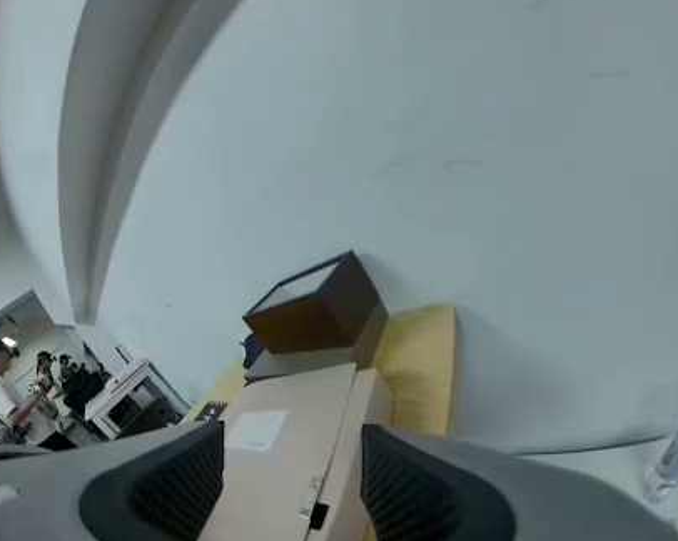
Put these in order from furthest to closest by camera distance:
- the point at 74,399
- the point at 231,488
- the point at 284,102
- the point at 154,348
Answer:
the point at 74,399, the point at 154,348, the point at 284,102, the point at 231,488

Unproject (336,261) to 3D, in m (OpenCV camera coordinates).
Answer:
(-0.004, -0.016, 0.436)

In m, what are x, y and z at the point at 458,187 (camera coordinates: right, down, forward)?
(0.158, -0.110, 0.325)

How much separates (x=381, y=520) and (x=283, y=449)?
0.618 ft

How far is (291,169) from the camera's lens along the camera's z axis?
39.9 cm

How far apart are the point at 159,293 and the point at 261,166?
28.11 inches

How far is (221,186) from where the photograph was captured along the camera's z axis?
465 millimetres

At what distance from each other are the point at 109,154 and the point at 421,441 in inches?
36.68

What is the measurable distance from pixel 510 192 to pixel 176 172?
624 millimetres

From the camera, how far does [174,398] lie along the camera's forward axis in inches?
61.65

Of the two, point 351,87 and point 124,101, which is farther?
point 124,101

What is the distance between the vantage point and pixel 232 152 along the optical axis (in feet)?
1.373

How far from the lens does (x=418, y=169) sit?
0.334 meters

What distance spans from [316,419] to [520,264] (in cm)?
34.0

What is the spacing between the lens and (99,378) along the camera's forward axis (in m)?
1.937

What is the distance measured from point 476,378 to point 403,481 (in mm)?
484

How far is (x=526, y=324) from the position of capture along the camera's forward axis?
0.365 m

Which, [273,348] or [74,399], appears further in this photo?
[74,399]

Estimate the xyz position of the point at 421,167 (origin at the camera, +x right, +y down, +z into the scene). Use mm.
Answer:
(112, -137, 332)

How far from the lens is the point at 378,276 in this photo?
43.5 centimetres

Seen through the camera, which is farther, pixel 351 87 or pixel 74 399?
pixel 74 399

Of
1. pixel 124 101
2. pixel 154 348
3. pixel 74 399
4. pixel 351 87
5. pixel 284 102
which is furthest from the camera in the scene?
pixel 74 399

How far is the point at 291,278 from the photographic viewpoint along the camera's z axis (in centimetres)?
50.7
